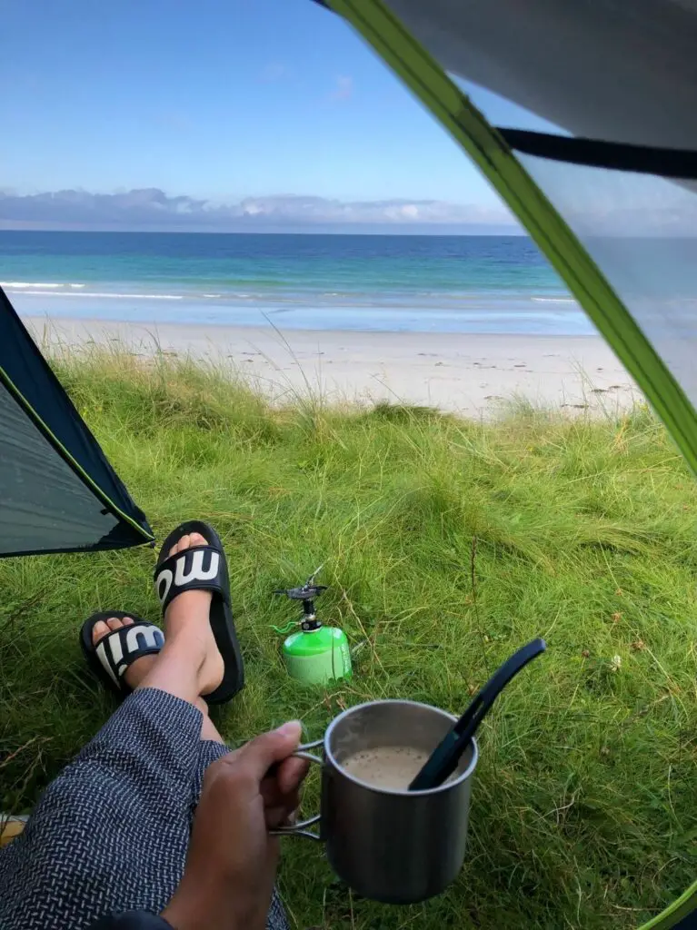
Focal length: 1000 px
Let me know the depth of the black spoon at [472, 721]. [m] Depth: 0.643 meters.
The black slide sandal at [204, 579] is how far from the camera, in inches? Its depth is about 47.1 inches.
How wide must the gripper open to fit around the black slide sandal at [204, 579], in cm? Around 8.6 centimeters, I'd say.
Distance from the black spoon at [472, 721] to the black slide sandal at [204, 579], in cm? Best guess: 60.7 centimeters.
